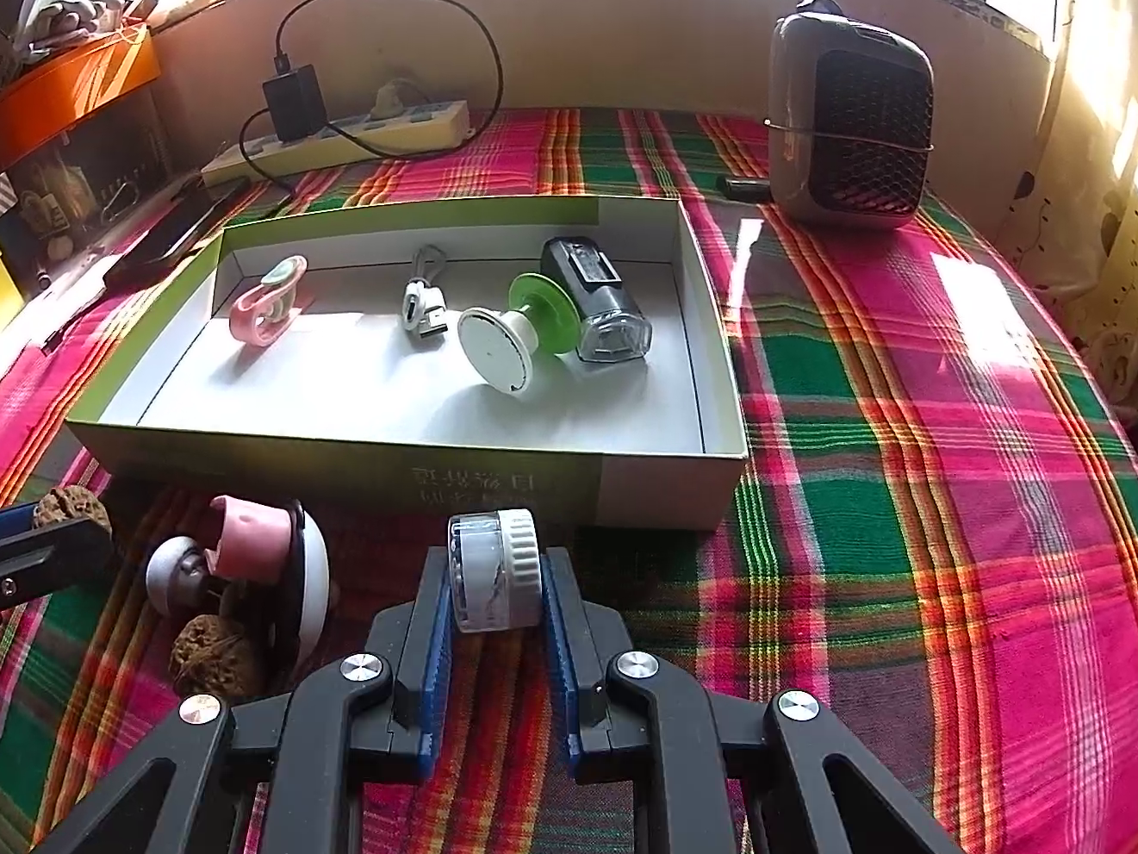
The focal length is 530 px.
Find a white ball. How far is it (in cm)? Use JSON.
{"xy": [177, 574], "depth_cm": 13.4}
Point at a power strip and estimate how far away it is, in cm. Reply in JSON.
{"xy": [335, 145], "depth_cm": 39.5}
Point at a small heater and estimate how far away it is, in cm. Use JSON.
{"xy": [853, 126], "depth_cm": 20.5}
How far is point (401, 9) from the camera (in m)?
0.397
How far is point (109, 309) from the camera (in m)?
0.297
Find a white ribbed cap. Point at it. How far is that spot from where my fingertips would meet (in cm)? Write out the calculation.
Where the fingertips would meet: pixel (495, 577), depth ≈ 12.9 cm
White ribbed cap: pixel (495, 574), depth ≈ 10.9 cm
Forward = object depth − fingertip depth = 10.9 − 12.9 = -2.0 cm
Right of the fingertips ≈ 0.0 cm
Down from the fingertips ≈ -0.7 cm
Total distance = √(forward² + right² + down²) = √((-2.0)² + 0.0² + (-0.7)²) = 2.1 cm
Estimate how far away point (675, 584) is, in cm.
13.8
